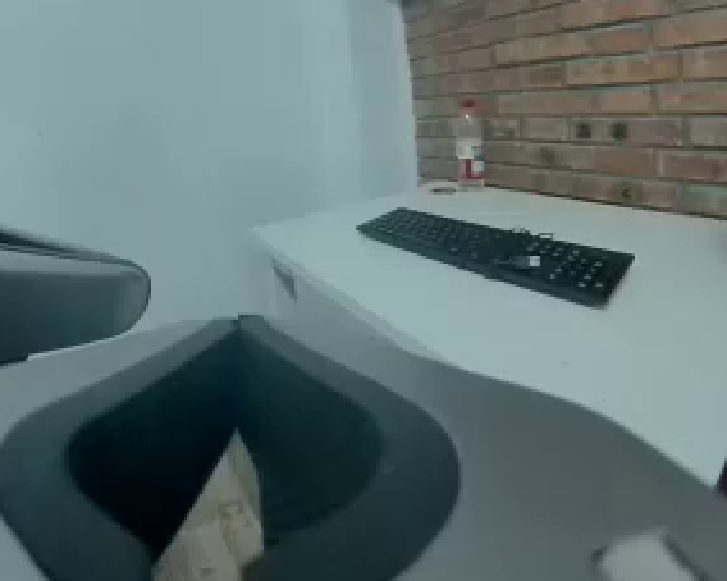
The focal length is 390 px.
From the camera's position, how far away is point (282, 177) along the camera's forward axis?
3.543 feet

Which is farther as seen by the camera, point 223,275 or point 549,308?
point 223,275

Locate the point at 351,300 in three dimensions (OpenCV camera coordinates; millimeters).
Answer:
(-15, 14, 553)

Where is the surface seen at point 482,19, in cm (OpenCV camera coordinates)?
(33.7, -62.3, 82.0)

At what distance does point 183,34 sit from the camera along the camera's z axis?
769 millimetres

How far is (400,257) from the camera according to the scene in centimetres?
66.5

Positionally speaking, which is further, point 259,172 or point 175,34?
point 259,172

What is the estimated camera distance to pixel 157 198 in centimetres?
90.7

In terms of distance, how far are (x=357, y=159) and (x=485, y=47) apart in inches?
18.07

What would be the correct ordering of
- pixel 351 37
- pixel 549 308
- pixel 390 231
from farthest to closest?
pixel 351 37, pixel 390 231, pixel 549 308

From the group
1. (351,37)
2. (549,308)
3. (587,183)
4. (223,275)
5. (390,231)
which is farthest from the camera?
(223,275)

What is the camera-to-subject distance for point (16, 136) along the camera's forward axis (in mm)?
641

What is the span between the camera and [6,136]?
2.053 ft

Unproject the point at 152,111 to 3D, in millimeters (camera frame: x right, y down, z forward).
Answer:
(-528, -430, 809)

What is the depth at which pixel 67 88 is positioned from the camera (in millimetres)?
665

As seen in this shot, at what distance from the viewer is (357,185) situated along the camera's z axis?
1121 mm

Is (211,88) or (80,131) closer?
(80,131)

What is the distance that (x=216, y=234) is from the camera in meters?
1.04

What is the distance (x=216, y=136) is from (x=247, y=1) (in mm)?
411

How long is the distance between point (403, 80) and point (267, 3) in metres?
0.47

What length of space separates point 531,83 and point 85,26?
110.2cm

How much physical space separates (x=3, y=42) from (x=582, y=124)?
1362 mm

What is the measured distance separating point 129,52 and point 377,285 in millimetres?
823
